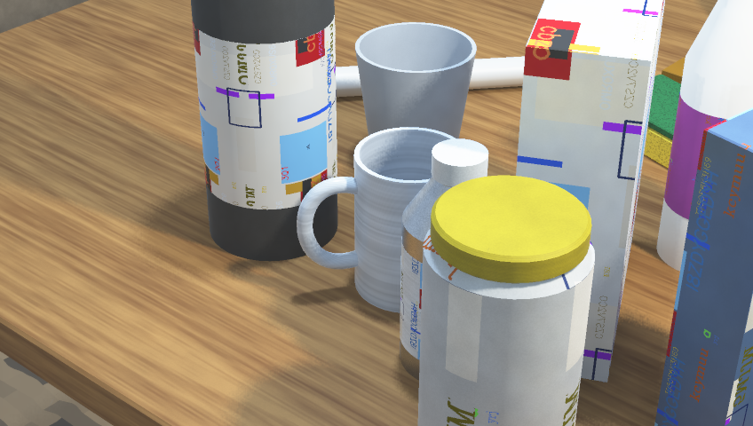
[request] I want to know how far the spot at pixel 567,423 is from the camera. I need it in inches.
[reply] About 24.0 inches
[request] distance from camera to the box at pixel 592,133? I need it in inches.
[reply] About 24.2 inches
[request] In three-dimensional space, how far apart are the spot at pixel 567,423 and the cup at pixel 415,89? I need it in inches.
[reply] About 11.8 inches
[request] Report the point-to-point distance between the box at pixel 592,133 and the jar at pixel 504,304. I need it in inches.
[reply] About 4.6 inches
